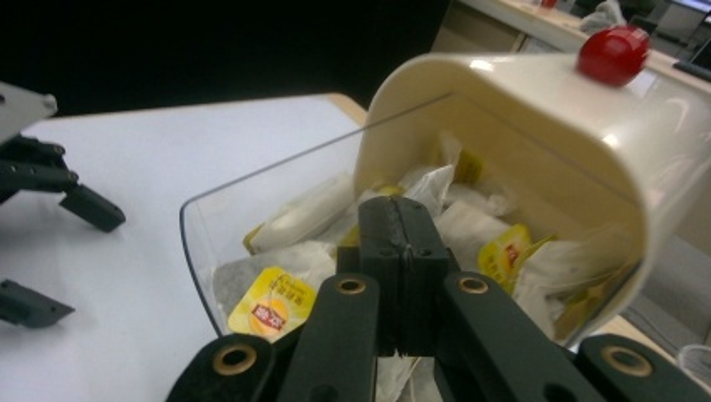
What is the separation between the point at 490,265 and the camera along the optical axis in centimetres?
15.2

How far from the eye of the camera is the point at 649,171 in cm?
10.7

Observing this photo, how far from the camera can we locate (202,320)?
0.831ft

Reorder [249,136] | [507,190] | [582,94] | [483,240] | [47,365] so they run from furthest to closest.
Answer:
[249,136]
[47,365]
[507,190]
[483,240]
[582,94]

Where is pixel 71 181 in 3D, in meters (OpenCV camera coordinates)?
(-0.205, -0.015, 0.262)

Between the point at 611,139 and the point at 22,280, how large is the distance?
1.104 feet

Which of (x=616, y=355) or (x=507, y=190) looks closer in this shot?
(x=616, y=355)

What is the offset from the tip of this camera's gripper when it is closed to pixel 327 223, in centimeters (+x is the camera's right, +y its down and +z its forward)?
(-2.1, 0.2, 5.3)

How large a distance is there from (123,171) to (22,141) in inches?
3.93

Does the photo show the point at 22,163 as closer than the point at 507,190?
No

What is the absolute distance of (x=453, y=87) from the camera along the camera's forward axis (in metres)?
0.189

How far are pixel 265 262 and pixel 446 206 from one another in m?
0.092

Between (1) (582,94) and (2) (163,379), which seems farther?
(2) (163,379)

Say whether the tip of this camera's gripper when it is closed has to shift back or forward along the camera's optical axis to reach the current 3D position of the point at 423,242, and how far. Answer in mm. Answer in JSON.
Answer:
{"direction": "back", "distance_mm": 23}

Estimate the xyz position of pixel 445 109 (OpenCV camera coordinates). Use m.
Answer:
(0.049, -0.050, 0.197)

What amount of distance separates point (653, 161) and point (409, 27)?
1096 millimetres

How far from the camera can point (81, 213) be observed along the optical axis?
273mm

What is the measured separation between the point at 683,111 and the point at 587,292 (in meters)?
0.092

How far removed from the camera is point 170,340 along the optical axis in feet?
0.781

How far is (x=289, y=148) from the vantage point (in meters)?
0.438

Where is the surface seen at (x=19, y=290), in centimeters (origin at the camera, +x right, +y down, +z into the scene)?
(-18.6, 4.9, 20.1)

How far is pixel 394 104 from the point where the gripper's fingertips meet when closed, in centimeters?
8.3

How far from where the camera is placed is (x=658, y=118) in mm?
137

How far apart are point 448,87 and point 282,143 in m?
0.290

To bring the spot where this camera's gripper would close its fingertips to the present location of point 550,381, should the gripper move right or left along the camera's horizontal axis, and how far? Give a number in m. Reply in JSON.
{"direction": "right", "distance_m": 0.018}

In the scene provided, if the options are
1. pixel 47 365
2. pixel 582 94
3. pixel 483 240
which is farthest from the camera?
pixel 47 365

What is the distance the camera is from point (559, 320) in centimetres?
14.9
